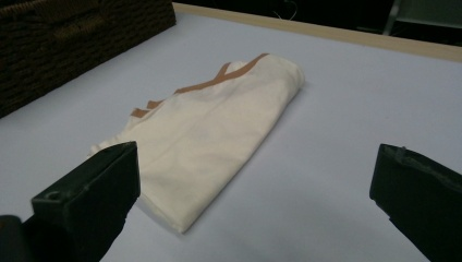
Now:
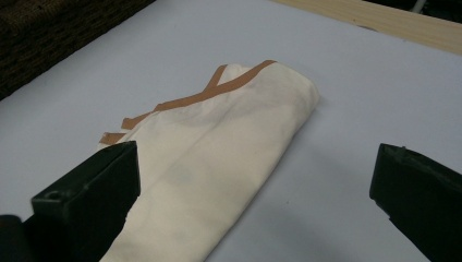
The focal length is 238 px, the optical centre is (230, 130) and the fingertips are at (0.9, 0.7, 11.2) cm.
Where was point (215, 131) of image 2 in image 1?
[225, 102]
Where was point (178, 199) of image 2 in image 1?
[199, 148]
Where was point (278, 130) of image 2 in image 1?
[275, 97]
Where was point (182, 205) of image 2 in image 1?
[202, 152]
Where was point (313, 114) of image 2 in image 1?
[300, 91]
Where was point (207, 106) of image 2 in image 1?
[218, 88]
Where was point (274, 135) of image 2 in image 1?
[272, 101]
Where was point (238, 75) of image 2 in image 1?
[240, 67]
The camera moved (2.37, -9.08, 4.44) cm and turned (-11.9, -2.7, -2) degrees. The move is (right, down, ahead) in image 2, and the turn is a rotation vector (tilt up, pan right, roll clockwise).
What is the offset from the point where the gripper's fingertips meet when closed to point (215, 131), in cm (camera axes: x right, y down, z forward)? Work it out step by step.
In image 1: (225, 102)
Lens distortion: small
Corrected for the turn = (225, 102) rotated by (11.9, 2.7, 2) degrees = (238, 50)
Disparity in y = 50 - 131 = -81 px
Pixels from centre = 50 - 130 = -80 px
Depth = (focal length * move down - pixels from centre * move ahead) / disparity = (238 * (-9.08) - (-80) * 4.44) / (-81) = (-2161.04 - (-355.2)) / (-81) = -1805.84 / (-81) = 22.3 cm
Right of the camera = (x - centre x) * depth / focal length = (215 - 230) * 22.3 / 238 = -1.4 cm
Down from the camera = (y - centre y) * depth / focal length = (131 - 130) * 22.3 / 238 = 0.1 cm
Offset = (right, down, depth) - fingertips = (-1.4, 0.1, 22.3) - (0.9, 0.7, 11.2) = (-2.3, -0.6, 11.1) cm
Between the fingers? no
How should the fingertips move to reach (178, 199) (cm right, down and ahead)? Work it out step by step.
In image 1: (199, 148)
Lens distortion: small
Corrected for the turn = (199, 148) rotated by (11.9, 2.7, 2) degrees = (210, 97)
Disparity in y = 97 - 199 = -102 px
Pixels from centre = 97 - 130 = -33 px
Depth = (focal length * move down - pixels from centre * move ahead) / disparity = (238 * (-9.08) - (-33) * 4.44) / (-102) = (-2161.04 - (-146.52)) / (-102) = -2014.52 / (-102) = 19.8 cm
Right of the camera = (x - centre x) * depth / focal length = (178 - 230) * 19.8 / 238 = -4.3 cm
Down from the camera = (y - centre y) * depth / focal length = (199 - 130) * 19.8 / 238 = 5.7 cm
Offset = (right, down, depth) - fingertips = (-4.3, 5.7, 19.8) - (0.9, 0.7, 11.2) = (-5.2, 5.0, 8.6) cm
Between the fingers? no
